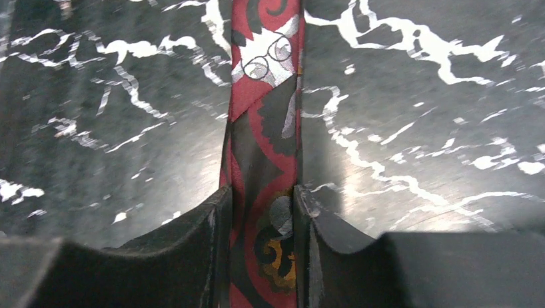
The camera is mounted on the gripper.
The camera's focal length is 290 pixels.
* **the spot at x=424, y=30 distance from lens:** 14.8 centimetres
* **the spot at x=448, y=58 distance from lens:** 14.6 centimetres
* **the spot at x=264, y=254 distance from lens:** 14.5 centimetres
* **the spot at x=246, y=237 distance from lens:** 14.6 centimetres
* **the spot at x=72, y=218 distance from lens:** 16.9 centimetres
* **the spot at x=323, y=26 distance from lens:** 15.4 centimetres
